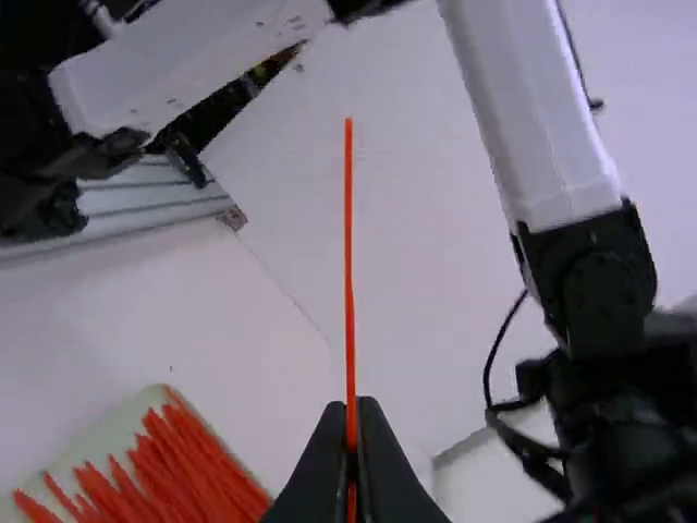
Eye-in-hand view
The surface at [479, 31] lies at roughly 0.225 meters from the camera.
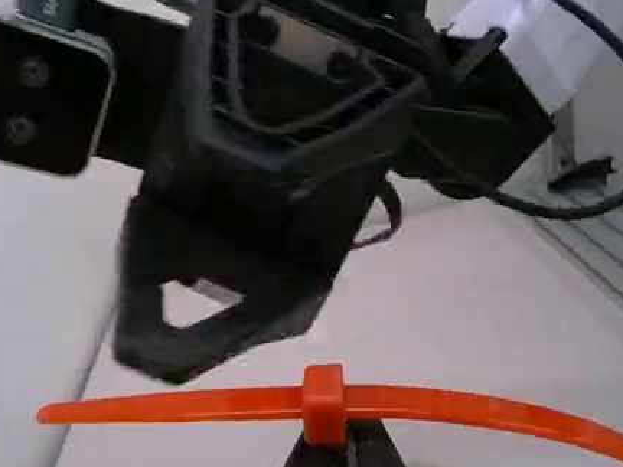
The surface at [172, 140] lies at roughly 0.171 meters from the camera.
